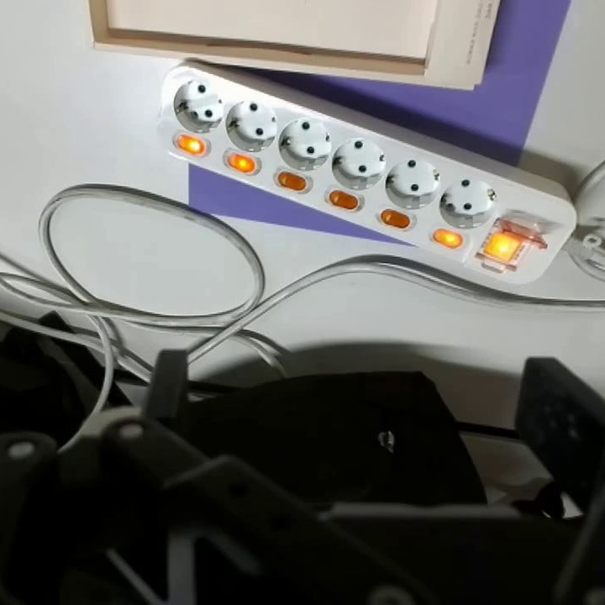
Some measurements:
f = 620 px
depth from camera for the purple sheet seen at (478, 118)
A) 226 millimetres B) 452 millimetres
B
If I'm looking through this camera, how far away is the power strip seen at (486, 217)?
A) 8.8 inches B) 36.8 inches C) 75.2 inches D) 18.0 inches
D
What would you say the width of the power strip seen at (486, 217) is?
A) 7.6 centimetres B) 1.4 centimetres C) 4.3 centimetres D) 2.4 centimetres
A
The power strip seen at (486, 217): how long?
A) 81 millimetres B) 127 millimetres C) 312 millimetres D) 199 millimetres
C
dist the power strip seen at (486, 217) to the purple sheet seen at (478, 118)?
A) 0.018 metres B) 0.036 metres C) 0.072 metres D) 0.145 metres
C
